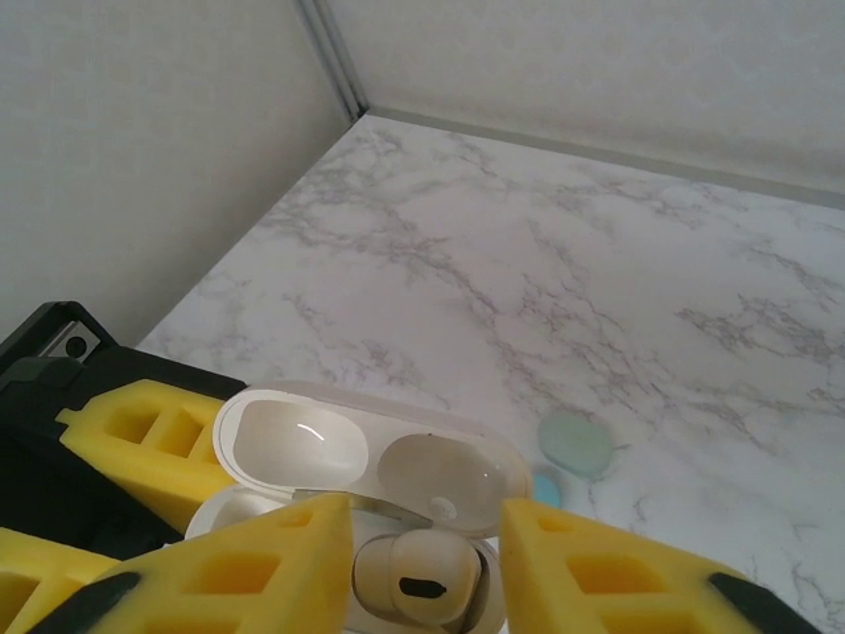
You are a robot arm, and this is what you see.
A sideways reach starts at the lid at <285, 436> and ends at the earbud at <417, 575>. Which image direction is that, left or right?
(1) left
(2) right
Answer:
(2)
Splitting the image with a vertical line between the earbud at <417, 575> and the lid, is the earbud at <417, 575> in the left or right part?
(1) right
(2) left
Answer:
(1)
